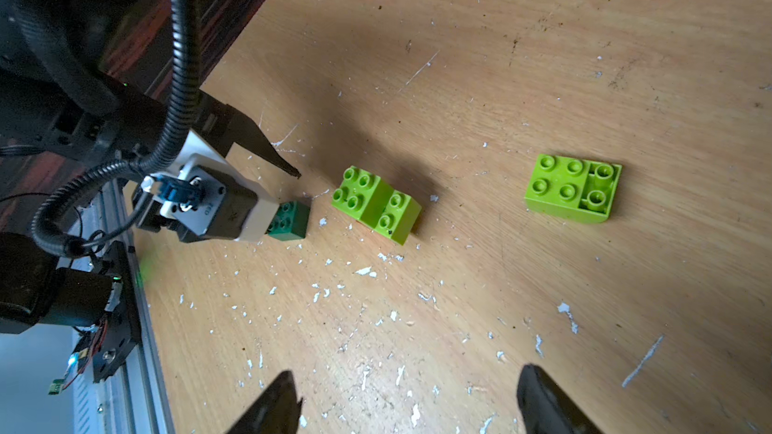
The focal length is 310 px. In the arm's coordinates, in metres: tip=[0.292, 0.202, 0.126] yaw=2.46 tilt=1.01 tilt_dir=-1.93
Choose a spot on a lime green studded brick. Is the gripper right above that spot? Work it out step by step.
Lime green studded brick: pixel (403, 209)
Going straight down, the gripper lands at: (491, 382)
Offset right in the picture ≈ -0.040 m
Offset up in the picture ≈ 0.100 m
Picture right, in the arm's axes = (cos(yaw), sin(yaw)) = (cos(2.46), sin(2.46)) = (-0.777, 0.630)
Picture up, in the arm's axes = (-sin(yaw), cos(yaw)) = (-0.630, -0.777)
Move = offset right · picture right + offset up · picture up = -0.040 · (-0.777, 0.630) + 0.100 · (-0.630, -0.777) = (-0.032, -0.103) m
Goal = tip + move = (0.292, 0.202) + (-0.032, -0.103) = (0.260, 0.099) m
Distance to move = √((-0.032)² + (-0.103)²) = 0.108 m
Lined up (within 0.02 m)? 0.108 ≥ 0.02, so no
